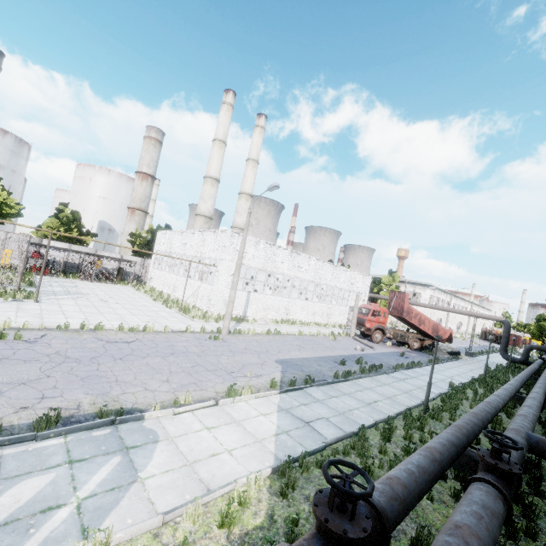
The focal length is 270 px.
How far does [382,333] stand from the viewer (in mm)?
28766

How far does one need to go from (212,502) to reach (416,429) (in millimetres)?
7984

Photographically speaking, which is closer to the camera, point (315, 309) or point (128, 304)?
point (128, 304)

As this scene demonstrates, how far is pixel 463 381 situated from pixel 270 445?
1813 centimetres

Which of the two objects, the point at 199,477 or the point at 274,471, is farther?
the point at 274,471

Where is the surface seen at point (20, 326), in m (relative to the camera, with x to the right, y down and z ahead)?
(-11.11, 2.35, 12.03)

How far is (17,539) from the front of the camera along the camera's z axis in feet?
12.4

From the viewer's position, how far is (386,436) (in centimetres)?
849

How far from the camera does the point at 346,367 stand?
16547 millimetres

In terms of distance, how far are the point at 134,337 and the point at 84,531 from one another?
35.4 ft

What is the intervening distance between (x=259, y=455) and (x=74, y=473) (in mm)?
3782

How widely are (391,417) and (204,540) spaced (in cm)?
762

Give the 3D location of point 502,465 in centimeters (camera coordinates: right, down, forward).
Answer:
(459, 385, 546)

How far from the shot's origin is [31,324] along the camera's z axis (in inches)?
485

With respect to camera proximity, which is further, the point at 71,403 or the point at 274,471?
the point at 71,403

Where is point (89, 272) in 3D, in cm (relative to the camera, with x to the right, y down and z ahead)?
(-2184, -5, 3244)

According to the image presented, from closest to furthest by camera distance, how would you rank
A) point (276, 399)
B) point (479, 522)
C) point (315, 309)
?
point (479, 522) < point (276, 399) < point (315, 309)

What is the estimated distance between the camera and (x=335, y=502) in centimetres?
360

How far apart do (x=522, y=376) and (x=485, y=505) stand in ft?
63.2

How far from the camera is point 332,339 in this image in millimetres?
25172

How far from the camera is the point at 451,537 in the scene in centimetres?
371

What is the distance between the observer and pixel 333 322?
3675cm

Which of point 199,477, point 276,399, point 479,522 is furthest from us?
point 276,399
